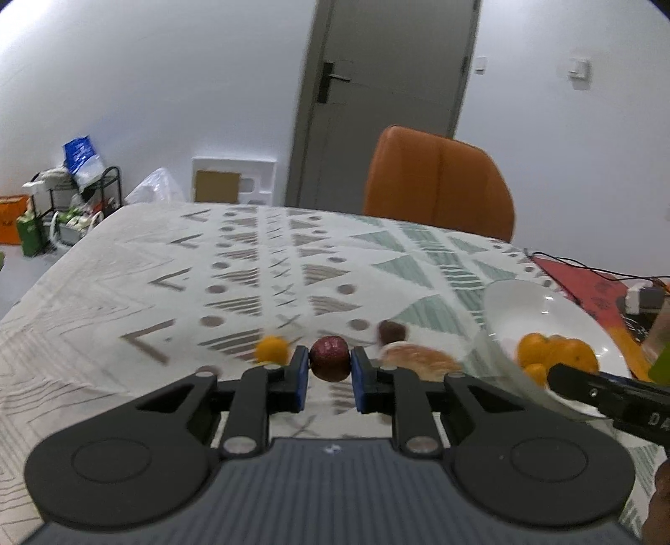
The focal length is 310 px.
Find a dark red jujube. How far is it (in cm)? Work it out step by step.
Location: (330, 359)
Opposite edges: (329, 336), (329, 382)
Size in the image = 382 − 336 = 46 px
Real size ≈ 2.2 cm
Distance from the camera = focal length × real size / size in the image = 310 × 2.2 / 46 = 14.8 cm
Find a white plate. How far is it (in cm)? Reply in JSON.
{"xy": [557, 310], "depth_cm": 31.3}
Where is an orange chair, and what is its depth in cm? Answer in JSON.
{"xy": [440, 185], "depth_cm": 78.3}
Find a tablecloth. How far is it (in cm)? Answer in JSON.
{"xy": [126, 302], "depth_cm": 23.7}
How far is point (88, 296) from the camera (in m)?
0.232
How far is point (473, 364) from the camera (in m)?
0.249
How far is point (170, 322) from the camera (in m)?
0.228
